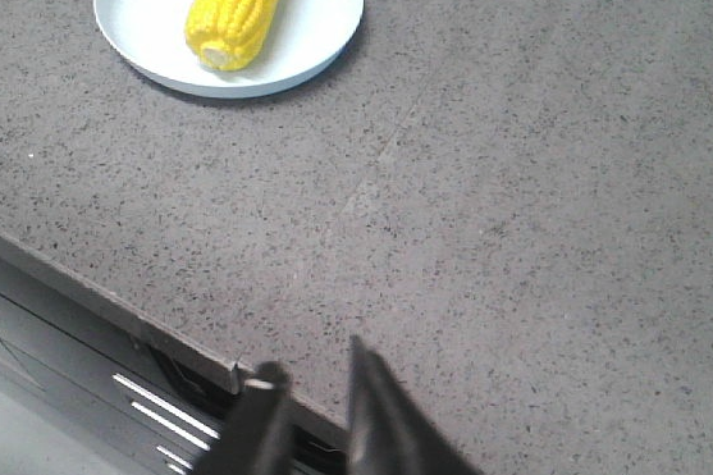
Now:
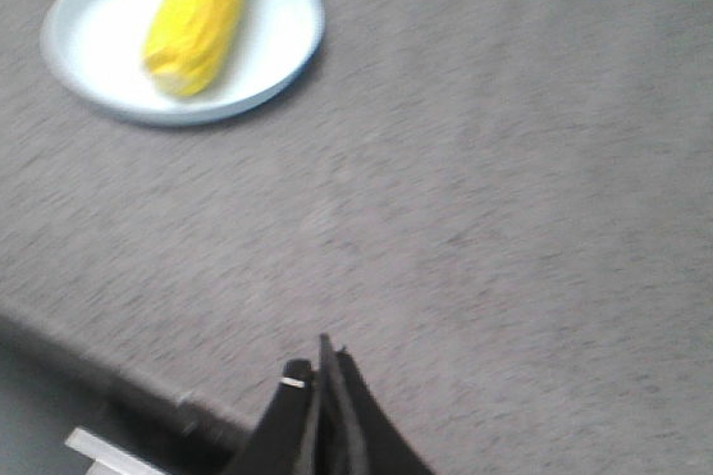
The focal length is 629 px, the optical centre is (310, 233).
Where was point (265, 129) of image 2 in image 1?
[310, 108]
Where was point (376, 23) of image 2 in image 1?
[424, 1]
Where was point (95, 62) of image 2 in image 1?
[143, 30]
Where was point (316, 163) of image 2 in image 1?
[360, 144]
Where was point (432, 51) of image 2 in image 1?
[479, 33]
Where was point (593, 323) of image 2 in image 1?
[629, 319]
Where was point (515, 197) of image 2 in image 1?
[557, 188]
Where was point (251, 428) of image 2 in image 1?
[293, 403]
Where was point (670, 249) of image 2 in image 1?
[710, 248]
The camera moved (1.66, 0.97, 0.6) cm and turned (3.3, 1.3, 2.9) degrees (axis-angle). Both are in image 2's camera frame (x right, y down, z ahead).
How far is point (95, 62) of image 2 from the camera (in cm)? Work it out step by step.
In image 1: (143, 30)
Lens distortion: small
With the camera's turn undone = (143, 30) rotated by (-3.3, -1.3, -2.9) degrees = (121, 77)
Disparity in x = 121 - 95 = 26 px
Pixels from centre = 121 - 310 = -189 px
Depth = (focal length × move right - pixels from centre × move ahead) / disparity = (629 × 1.66 - (-189) × 0.6) / 26 = (1044.14 - (-113.4)) / 26 = 1157.54 / 26 = 44.5 cm
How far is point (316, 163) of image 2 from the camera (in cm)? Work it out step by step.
In image 1: (360, 144)
Lens distortion: small
With the camera's turn undone = (360, 144) rotated by (-3.3, -1.3, -2.9) degrees = (342, 179)
Disparity in x = 342 - 316 = 26 px
Pixels from centre = 342 - 310 = 32 px
Depth = (focal length × move right - pixels from centre × move ahead) / disparity = (629 × 1.66 - 32 × 0.6) / 26 = (1044.14 - 19.2) / 26 = 1024.94 / 26 = 39.4 cm
